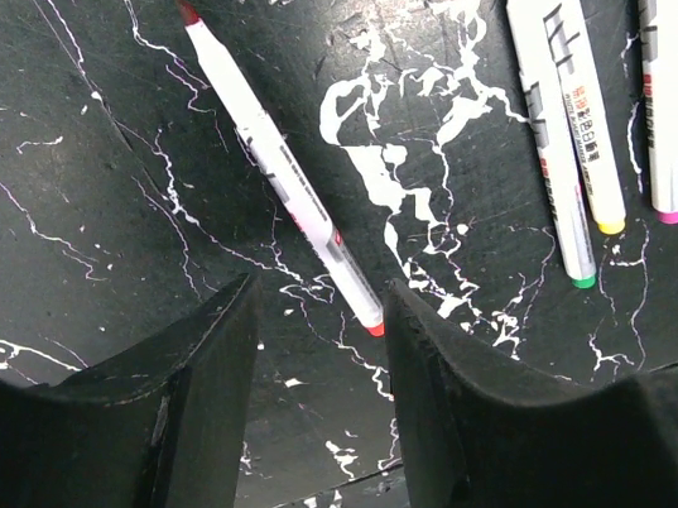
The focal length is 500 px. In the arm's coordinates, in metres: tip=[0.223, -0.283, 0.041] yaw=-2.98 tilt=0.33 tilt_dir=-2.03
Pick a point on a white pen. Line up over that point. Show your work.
White pen: pixel (256, 130)
Spot straight below the gripper: (310, 247)
Error right in the picture ≈ -0.014 m
Error up in the picture ≈ 0.043 m
Picture right, in the arm's axes = (cos(yaw), sin(yaw)) = (cos(-2.98), sin(-2.98)) = (-0.987, -0.161)
Picture up, in the arm's axes = (-sin(yaw), cos(yaw)) = (0.161, -0.987)
Move = error right · picture right + error up · picture up = -0.014 · (-0.987, -0.161) + 0.043 · (0.161, -0.987) = (0.021, -0.040) m
Target = tip + move = (0.223, -0.283) + (0.021, -0.040) = (0.244, -0.323) m
Distance to move = √(0.021² + (-0.040)²) = 0.045 m
Lined up before moving (within 0.02 m)? 0.045 ≥ 0.02, so no
